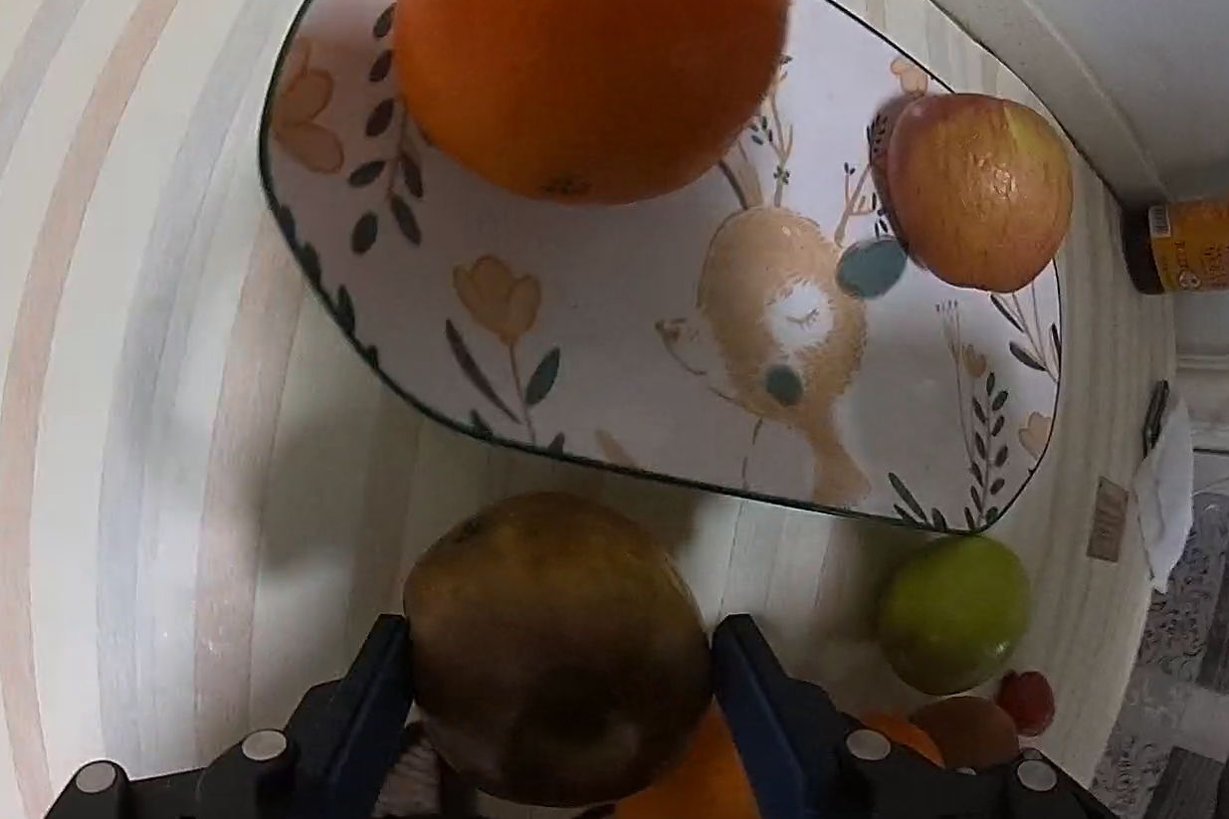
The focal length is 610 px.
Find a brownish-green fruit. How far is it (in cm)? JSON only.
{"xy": [554, 625], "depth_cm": 9.9}
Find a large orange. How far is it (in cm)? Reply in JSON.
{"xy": [593, 10], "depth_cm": 7.1}
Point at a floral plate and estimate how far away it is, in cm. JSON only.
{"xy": [742, 333], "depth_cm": 15.7}
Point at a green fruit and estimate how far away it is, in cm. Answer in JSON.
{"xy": [952, 612], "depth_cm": 15.2}
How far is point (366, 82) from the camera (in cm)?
11.2
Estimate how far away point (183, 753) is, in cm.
12.5
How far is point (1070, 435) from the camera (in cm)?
23.9
